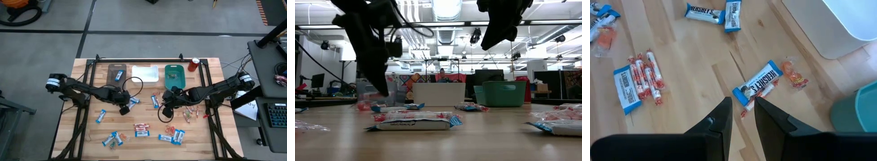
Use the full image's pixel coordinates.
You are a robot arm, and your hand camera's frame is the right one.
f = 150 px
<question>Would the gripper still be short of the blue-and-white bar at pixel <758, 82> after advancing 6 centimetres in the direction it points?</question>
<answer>Yep.</answer>
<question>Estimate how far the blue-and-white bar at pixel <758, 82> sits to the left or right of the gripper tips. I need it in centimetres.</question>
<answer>That's 3.3 centimetres to the right.</answer>
